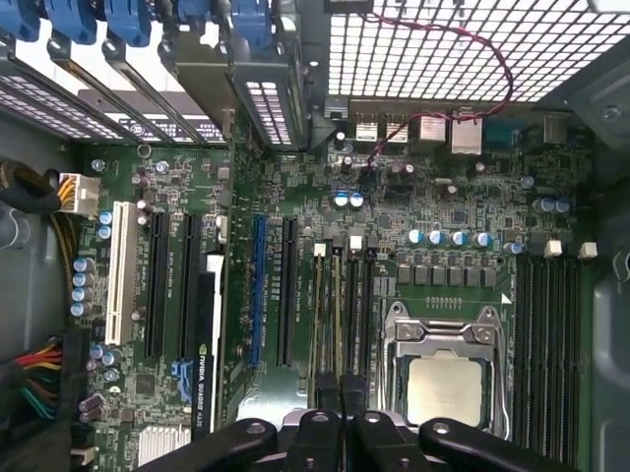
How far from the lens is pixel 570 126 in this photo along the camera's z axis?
23.5cm

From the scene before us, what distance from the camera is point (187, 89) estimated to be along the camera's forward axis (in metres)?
0.157

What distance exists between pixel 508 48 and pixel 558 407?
205 millimetres

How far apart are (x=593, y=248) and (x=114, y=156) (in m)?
0.294

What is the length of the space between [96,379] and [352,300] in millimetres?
167

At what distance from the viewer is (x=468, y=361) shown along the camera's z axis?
9.05 inches

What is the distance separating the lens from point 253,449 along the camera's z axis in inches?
3.70

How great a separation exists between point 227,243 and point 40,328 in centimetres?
14.0

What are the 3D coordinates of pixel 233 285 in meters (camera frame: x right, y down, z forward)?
(-0.037, 0.020, 0.181)

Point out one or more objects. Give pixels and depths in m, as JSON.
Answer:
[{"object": "ram", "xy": [338, 315], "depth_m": 0.237}]

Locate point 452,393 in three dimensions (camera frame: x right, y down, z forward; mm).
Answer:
(82, 90, 229)

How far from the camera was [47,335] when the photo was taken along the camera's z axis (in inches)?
8.92

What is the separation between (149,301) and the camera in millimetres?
233

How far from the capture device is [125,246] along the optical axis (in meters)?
0.231

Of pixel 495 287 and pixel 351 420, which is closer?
pixel 351 420

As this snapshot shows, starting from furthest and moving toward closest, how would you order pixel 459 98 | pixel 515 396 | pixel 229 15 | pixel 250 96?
pixel 515 396 > pixel 459 98 > pixel 250 96 > pixel 229 15

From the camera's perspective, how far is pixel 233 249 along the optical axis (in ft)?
0.585

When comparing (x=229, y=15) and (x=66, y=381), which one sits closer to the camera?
(x=229, y=15)
